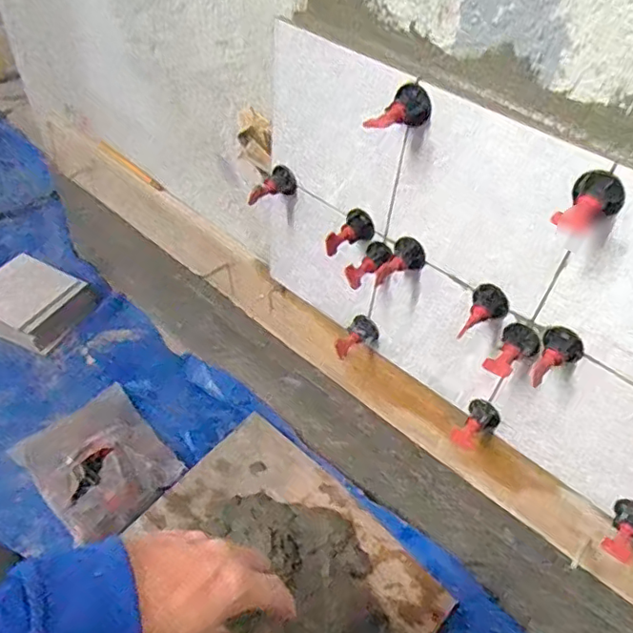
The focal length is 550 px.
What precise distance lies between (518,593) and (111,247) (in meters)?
0.953

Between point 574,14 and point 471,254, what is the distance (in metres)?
0.183

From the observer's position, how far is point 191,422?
951mm

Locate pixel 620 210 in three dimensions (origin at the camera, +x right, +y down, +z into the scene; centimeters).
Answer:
(19.6, -6.9, 35.8)

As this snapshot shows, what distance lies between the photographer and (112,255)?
1.165m

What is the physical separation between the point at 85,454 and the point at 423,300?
0.611 meters

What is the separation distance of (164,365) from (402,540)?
0.539 m

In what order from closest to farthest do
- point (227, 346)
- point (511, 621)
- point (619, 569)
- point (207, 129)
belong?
point (619, 569)
point (207, 129)
point (511, 621)
point (227, 346)

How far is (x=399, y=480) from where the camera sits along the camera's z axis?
0.773 meters

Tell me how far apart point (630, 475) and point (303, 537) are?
48.6 centimetres

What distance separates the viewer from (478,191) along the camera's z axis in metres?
0.424

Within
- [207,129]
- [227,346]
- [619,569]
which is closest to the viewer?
[619,569]

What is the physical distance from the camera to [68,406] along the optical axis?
101.8 cm

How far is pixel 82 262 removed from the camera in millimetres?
1228

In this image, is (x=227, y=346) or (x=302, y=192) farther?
(x=227, y=346)

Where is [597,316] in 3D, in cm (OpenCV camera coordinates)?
(20.8, 0.0, 41.0)

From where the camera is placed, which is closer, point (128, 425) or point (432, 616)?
point (432, 616)

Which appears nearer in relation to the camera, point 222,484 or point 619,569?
point 619,569

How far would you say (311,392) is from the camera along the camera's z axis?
83.5 centimetres

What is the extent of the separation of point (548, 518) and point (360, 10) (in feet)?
1.668

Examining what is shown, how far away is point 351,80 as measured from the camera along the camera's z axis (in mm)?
448

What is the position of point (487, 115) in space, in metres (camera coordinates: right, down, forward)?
(0.120, -0.140, 0.388)

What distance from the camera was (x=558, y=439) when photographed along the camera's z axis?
0.500 m
